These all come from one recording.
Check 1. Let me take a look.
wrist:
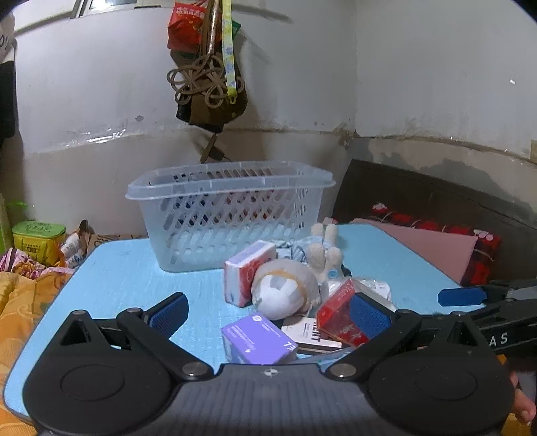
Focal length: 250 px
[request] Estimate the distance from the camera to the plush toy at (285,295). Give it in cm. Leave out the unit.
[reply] 22
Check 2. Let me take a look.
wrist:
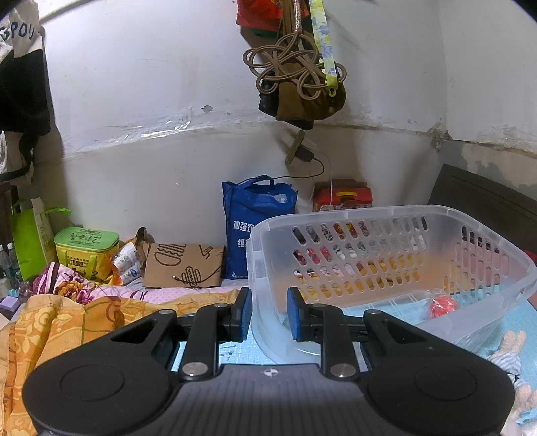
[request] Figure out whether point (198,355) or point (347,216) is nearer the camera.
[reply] point (198,355)
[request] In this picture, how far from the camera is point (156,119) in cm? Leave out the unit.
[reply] 78
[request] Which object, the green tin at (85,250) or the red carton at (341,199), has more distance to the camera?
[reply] red carton
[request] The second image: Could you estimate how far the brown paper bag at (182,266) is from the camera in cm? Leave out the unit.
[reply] 95
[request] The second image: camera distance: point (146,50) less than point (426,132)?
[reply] yes
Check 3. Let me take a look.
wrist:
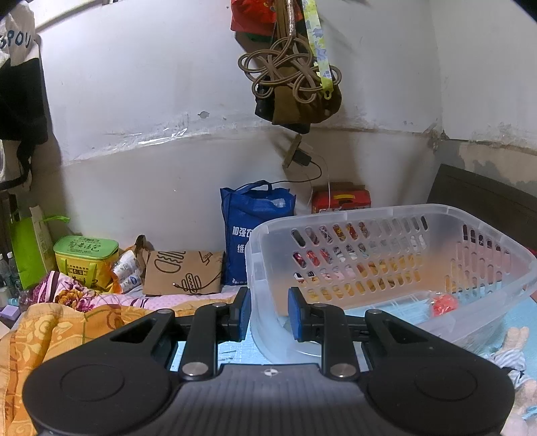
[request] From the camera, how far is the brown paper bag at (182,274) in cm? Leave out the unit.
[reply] 94
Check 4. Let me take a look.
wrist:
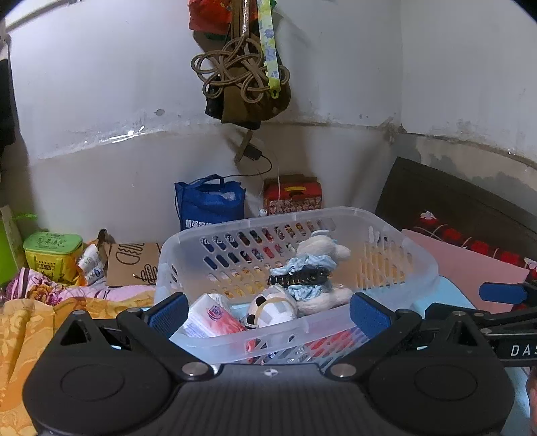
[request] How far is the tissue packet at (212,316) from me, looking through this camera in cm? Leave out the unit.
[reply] 23
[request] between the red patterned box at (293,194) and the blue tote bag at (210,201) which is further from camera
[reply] red patterned box
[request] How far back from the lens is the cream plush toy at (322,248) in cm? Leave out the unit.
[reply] 28
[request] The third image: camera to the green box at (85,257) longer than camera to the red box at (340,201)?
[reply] no
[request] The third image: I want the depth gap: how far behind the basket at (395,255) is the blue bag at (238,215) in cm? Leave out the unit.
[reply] 58
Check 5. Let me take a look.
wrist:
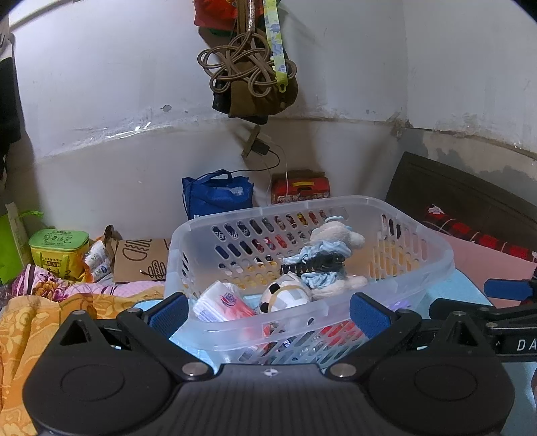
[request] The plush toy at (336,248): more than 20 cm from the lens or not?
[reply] yes
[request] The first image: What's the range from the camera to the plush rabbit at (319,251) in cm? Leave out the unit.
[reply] 28
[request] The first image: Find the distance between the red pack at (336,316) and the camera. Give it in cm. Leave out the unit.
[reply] 19
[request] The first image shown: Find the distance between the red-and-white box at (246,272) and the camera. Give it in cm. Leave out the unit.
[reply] 26
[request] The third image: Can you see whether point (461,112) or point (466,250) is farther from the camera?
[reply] point (461,112)
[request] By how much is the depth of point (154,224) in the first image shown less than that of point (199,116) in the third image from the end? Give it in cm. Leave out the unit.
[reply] 51
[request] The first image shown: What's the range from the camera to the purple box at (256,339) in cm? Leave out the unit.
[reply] 18
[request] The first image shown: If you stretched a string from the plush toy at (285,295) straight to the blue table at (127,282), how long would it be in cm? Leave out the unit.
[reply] 23
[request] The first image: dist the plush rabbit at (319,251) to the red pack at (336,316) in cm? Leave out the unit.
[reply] 10
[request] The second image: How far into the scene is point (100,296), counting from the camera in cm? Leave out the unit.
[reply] 67
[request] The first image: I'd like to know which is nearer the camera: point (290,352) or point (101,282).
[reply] point (290,352)
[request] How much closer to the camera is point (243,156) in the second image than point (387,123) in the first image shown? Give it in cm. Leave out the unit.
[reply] 25
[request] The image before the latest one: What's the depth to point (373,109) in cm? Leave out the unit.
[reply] 108
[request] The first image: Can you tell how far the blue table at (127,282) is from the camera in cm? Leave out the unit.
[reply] 31
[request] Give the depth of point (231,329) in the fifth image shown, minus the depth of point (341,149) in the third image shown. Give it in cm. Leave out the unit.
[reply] -83
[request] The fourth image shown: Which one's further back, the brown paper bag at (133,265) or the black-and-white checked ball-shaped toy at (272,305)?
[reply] brown paper bag
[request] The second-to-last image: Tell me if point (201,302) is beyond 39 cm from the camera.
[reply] no
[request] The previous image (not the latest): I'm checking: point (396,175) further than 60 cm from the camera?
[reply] yes
